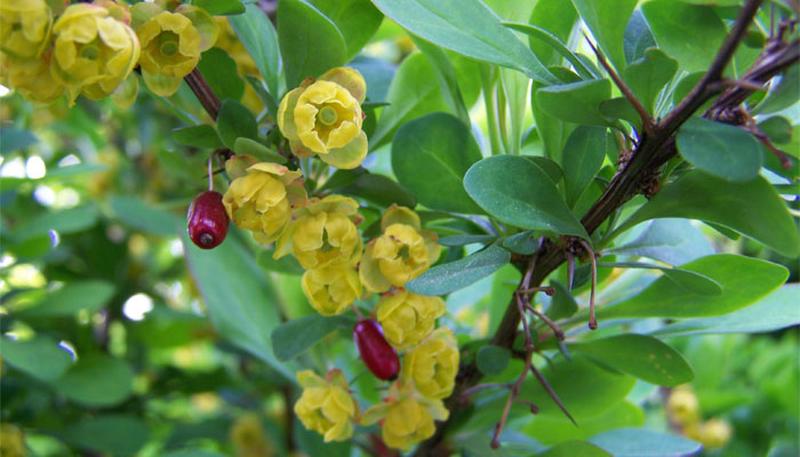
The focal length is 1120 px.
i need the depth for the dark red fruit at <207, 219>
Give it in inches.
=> 6.1 in
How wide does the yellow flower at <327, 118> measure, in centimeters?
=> 1.2 cm
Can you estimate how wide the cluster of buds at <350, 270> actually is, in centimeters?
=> 2.0 cm
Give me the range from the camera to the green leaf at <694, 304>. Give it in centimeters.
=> 16.6 cm
